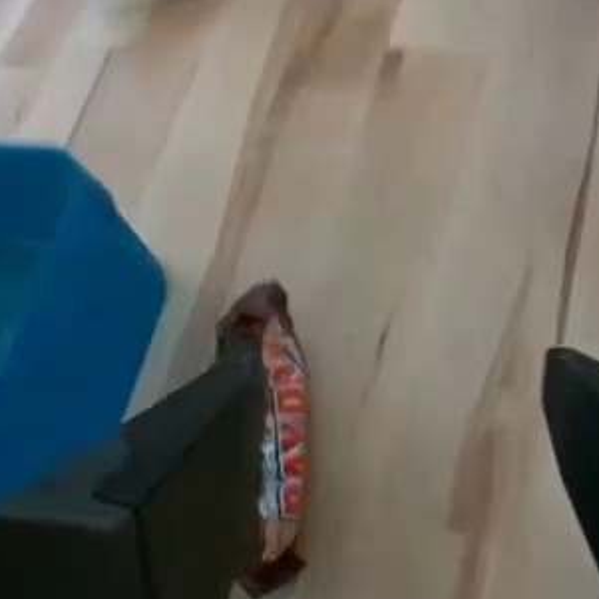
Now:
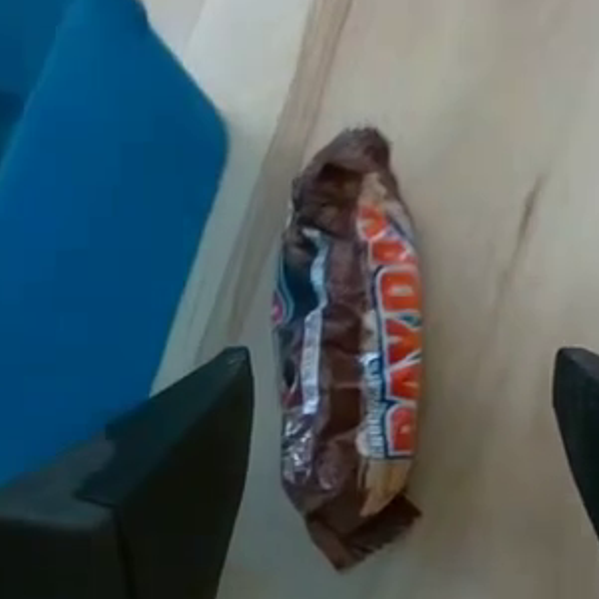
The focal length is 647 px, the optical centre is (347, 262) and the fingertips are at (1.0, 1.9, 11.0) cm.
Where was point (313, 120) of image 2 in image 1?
[231, 274]
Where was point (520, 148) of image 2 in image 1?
[376, 298]
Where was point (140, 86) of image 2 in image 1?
[108, 258]
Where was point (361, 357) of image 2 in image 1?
[263, 446]
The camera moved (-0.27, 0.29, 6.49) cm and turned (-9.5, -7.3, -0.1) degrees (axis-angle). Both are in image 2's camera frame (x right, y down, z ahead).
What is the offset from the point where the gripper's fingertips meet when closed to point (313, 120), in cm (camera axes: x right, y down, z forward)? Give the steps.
In image 1: (231, 274)
Lens distortion: small
Without the rotation = (231, 274) rotated by (9.5, 7.3, 0.1) degrees = (314, 166)
Shift in y = 166 - 120 = 46 px
Pixels from centre = 166 - 262 = -96 px
Depth = (focal length · move down - pixels from centre · move ahead) / shift = (647 · 0.29 - (-96) · 6.49) / 46 = (187.63 - (-623.04)) / 46 = 810.67 / 46 = 17.6 cm
Right of the camera = (x - centre x) · depth / focal length = (313 - 347) · 17.6 / 647 = -0.9 cm
Down from the camera = (y - centre y) · depth / focal length = (120 - 262) · 17.6 / 647 = -3.9 cm
Offset = (right, down, depth) - fingertips = (-0.9, -3.9, 17.6) - (1.0, 1.9, 11.0) = (-1.9, -5.8, 6.6) cm
Would closing now pinch that exact spot? no
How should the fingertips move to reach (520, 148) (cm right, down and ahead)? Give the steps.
In image 1: (376, 298)
Lens distortion: small
Without the rotation = (376, 298) rotated by (9.5, 7.3, 0.1) degrees = (460, 190)
Shift in x = 460 - 520 = -60 px
Pixels from centre = 460 - 347 = 113 px
Depth = (focal length · move right - pixels from centre · move ahead) / shift = (647 · (-0.27) - 113 · 6.49) / (-60) = (-174.69 - 733.37) / (-60) = -908.06 / (-60) = 15.1 cm
Right of the camera = (x - centre x) · depth / focal length = (520 - 347) · 15.1 / 647 = 4.0 cm
Down from the camera = (y - centre y) · depth / focal length = (148 - 262) · 15.1 / 647 = -2.7 cm
Offset = (right, down, depth) - fingertips = (4.0, -2.7, 15.1) - (1.0, 1.9, 11.0) = (3.0, -4.6, 4.1) cm
Would closing now pinch that exact spot? no
